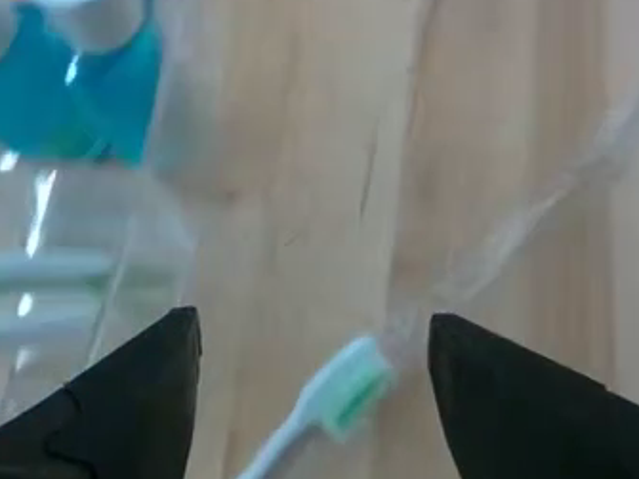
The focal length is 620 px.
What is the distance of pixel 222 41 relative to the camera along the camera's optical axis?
0.234 m

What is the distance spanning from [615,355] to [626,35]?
12.0cm

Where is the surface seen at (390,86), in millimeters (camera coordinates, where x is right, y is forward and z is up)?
(26, 233, 57)

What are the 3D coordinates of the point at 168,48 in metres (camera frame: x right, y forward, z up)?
(-0.058, 0.232, 0.073)

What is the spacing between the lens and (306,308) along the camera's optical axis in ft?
0.697

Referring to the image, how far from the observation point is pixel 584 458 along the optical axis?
0.219 feet

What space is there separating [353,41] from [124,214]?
10.8cm

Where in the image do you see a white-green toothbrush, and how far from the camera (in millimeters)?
(323, 415), 201 millimeters

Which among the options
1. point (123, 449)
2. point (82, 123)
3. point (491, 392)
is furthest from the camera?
point (82, 123)

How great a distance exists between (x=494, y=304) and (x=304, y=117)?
0.094 meters

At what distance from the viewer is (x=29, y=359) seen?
7.98 inches

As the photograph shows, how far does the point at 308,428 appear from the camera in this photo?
0.204m

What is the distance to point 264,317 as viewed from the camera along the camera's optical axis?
21.1 cm

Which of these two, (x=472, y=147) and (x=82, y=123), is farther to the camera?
(x=472, y=147)

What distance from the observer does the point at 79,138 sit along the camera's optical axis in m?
0.193

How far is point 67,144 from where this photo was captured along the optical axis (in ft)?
0.631

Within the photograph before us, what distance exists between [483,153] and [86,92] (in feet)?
0.456

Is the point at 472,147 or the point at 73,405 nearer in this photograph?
the point at 73,405
